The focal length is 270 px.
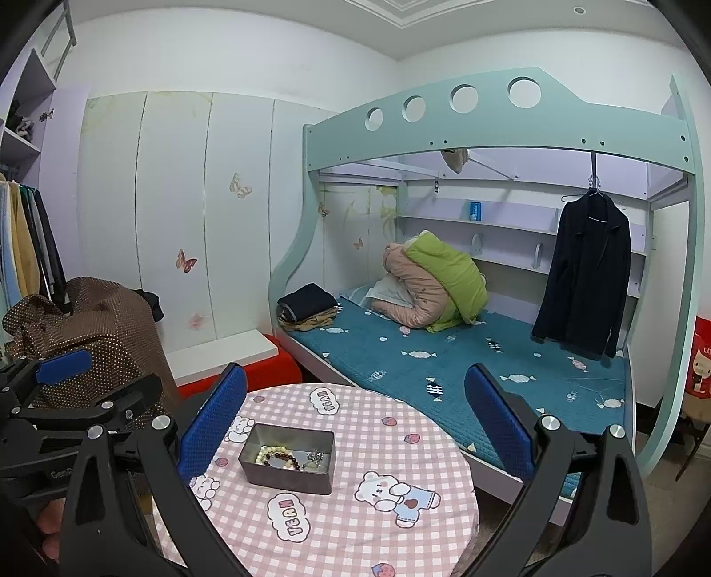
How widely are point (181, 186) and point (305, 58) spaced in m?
1.209

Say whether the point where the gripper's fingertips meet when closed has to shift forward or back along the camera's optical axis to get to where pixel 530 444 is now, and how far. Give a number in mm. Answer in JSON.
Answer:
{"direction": "back", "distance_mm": 66}

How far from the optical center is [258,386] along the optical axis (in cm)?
131.6

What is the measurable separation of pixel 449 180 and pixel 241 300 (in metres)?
1.657

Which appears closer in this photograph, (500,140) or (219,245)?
(500,140)

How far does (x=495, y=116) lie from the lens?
2.251 feet

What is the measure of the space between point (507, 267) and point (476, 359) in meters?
0.772

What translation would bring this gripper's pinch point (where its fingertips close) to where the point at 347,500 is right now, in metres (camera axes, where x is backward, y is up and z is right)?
(-0.205, -0.295, -0.013)

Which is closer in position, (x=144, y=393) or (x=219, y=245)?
(x=144, y=393)

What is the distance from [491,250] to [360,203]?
3.243 feet

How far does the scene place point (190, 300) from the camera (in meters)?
1.327

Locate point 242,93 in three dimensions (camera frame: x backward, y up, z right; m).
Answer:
(-1.205, 1.137, -0.654)

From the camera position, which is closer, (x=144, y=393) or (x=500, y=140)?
(x=144, y=393)

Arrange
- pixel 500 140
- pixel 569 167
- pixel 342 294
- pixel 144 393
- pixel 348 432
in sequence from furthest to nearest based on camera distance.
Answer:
pixel 342 294, pixel 569 167, pixel 500 140, pixel 348 432, pixel 144 393

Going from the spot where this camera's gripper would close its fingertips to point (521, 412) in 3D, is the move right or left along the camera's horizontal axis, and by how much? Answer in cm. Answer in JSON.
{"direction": "right", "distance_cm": 5.8}

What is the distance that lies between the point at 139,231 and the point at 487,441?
68.94 inches

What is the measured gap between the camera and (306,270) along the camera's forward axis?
70.15 inches

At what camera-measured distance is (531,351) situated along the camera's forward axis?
48.16 inches

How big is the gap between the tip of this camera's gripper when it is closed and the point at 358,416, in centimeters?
46.7

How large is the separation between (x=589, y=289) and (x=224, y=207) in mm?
1979

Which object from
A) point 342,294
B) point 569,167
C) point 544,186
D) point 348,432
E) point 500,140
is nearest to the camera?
point 348,432

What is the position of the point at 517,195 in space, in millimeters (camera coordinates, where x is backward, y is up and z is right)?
(-1496, 605, 1059)

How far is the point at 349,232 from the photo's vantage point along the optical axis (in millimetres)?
1945

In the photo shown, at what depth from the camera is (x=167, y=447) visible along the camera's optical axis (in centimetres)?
6.0

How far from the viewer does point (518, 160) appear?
55.31 inches

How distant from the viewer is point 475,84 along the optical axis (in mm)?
694

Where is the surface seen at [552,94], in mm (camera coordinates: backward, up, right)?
(-505, 591, 601)
